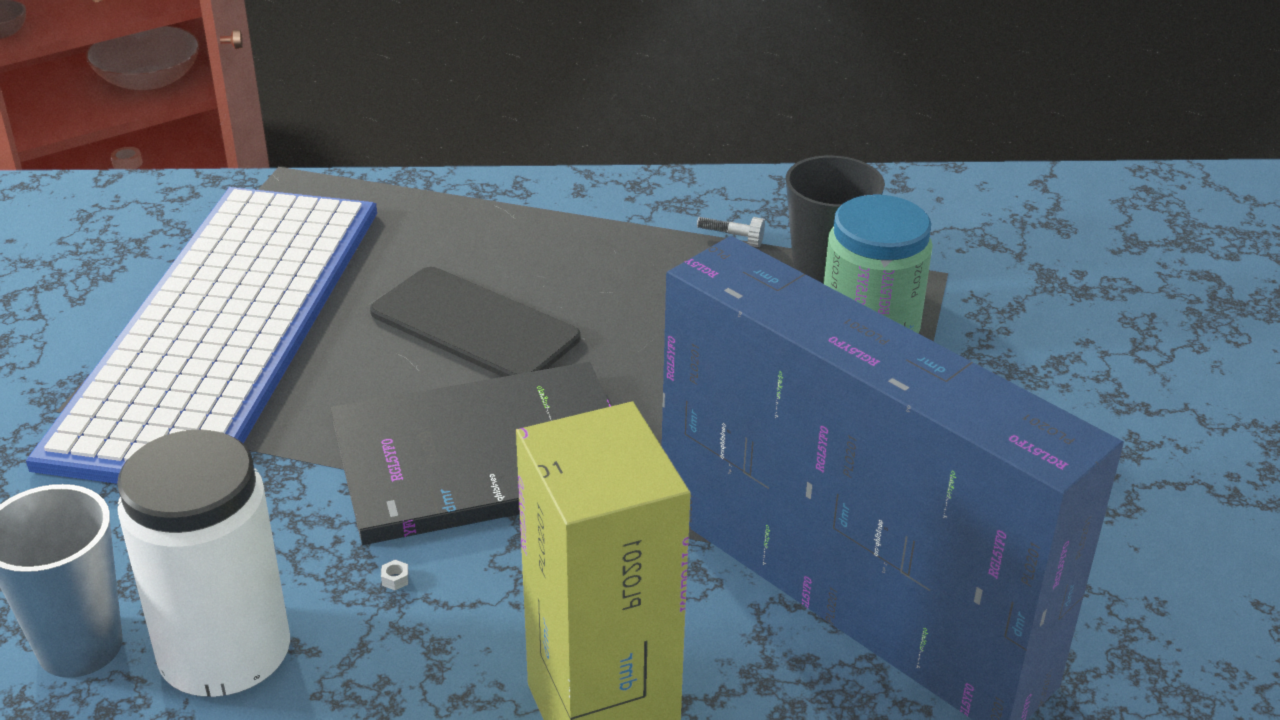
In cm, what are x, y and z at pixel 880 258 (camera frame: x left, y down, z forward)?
(-17.2, -7.3, 112.0)

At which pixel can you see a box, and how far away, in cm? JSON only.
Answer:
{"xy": [602, 567], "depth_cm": 76.7}

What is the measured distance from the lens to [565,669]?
810 millimetres

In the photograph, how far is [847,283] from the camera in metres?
1.141

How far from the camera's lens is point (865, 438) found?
0.857 meters

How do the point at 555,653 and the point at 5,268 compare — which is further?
the point at 5,268

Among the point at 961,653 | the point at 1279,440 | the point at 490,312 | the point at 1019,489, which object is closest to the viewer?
the point at 1019,489

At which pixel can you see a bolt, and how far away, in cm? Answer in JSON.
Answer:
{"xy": [737, 228], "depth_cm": 128.1}

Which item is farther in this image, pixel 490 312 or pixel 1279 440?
pixel 490 312

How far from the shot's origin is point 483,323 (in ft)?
3.882

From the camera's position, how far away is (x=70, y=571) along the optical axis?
33.77 inches

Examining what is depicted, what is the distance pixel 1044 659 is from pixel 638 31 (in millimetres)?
2381

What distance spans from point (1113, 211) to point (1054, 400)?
0.917 ft

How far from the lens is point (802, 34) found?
3.093m

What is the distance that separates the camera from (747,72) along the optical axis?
2960 mm

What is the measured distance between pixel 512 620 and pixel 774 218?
500mm

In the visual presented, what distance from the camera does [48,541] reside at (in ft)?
3.002

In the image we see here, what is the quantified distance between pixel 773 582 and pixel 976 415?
8.51 inches

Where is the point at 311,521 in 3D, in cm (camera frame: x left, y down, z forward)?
(21.4, 10.5, 102.1)
